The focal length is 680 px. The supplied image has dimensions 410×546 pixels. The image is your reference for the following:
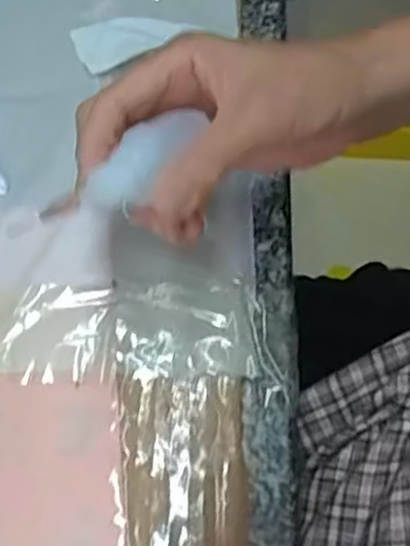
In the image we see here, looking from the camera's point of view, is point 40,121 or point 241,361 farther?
point 40,121

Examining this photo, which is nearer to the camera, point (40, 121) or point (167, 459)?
point (167, 459)

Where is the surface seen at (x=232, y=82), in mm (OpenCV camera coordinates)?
(11, -79, 274)

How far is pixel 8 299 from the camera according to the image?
338 millimetres

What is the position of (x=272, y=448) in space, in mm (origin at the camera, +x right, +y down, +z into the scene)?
(29, 76, 321)

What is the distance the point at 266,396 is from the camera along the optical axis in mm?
329

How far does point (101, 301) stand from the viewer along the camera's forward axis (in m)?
0.335

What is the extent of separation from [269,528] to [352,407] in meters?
0.133

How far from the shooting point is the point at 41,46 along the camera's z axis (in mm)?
399

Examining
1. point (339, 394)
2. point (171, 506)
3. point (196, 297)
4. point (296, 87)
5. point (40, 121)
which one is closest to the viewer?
point (296, 87)

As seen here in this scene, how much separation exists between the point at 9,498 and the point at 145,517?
0.059m

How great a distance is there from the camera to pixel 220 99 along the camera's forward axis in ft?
0.896

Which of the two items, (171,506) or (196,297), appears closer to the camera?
(171,506)

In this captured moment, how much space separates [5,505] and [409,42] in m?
0.270

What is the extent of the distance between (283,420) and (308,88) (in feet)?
0.493

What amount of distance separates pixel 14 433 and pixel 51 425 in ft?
0.055

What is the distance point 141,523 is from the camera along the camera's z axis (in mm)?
301

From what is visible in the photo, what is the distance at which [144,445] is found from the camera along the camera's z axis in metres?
0.315

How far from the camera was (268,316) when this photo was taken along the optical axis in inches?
13.48

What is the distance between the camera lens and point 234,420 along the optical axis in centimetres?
32.0

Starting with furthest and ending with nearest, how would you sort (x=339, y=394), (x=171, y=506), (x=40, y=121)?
1. (x=339, y=394)
2. (x=40, y=121)
3. (x=171, y=506)

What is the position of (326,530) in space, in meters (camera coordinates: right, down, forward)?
(0.062, 0.131, 0.388)
